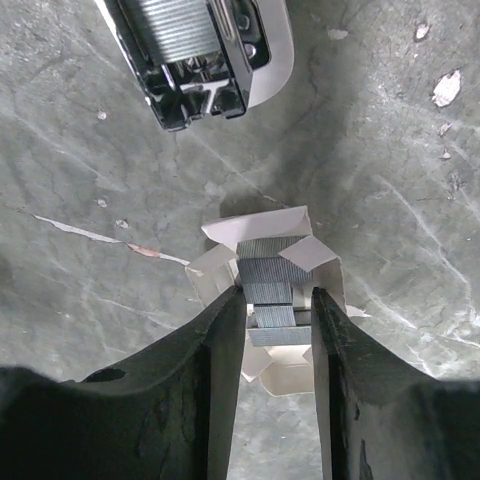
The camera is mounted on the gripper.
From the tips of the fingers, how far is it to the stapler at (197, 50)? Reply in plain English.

The fingertips are 3.8 in from the stapler at (197, 50).

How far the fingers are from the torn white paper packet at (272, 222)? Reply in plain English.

The torn white paper packet at (272, 222) is 1.3 in away.

